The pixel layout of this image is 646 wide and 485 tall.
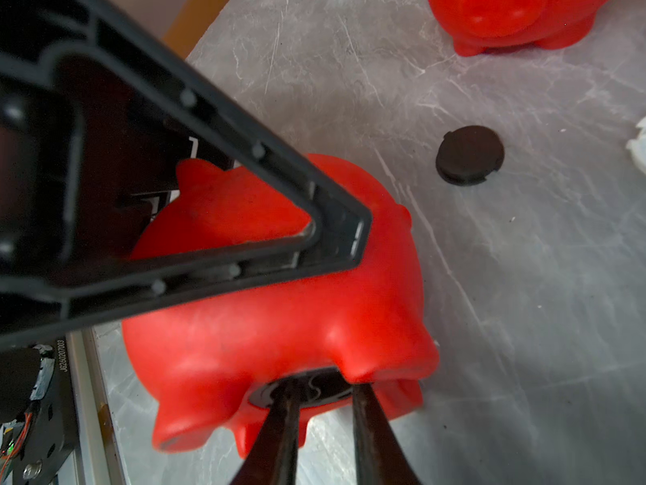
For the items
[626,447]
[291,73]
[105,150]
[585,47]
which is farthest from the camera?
[291,73]

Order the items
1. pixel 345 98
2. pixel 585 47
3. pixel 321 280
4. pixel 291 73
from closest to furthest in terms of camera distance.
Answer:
1. pixel 321 280
2. pixel 585 47
3. pixel 345 98
4. pixel 291 73

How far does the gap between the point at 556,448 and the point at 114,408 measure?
0.294 meters

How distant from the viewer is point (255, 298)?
0.073 m

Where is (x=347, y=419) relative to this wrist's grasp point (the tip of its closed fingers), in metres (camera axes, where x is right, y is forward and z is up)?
(0.011, 0.045, -0.036)

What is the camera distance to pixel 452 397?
0.404 ft

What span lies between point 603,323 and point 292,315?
0.126 meters

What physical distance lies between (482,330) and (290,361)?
98 millimetres

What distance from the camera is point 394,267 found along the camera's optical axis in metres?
0.083

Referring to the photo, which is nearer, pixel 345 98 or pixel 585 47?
pixel 585 47

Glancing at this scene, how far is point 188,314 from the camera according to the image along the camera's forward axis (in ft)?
0.240

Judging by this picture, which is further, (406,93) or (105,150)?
(406,93)

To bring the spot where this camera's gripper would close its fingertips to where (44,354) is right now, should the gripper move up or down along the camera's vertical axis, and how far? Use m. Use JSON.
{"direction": "down", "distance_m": 0.058}

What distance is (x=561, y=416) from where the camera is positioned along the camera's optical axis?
0.345ft

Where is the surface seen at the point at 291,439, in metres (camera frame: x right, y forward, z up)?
(-0.009, 0.076, -0.050)

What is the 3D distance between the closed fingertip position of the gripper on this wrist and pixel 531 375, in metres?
0.087

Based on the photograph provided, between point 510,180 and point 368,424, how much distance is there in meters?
0.136

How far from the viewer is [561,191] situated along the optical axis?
131mm

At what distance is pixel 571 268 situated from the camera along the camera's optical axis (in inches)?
4.69

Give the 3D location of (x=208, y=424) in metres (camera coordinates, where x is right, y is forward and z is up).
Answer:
(-0.031, 0.074, -0.046)

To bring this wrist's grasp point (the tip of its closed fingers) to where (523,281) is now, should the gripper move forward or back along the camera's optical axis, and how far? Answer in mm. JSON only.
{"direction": "forward", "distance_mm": 30}

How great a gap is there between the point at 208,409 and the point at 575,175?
179 mm

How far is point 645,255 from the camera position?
109mm

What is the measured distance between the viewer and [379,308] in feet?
0.252

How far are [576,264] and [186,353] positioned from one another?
0.156 metres

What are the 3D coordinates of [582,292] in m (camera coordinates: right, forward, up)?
(0.110, 0.114, -0.020)
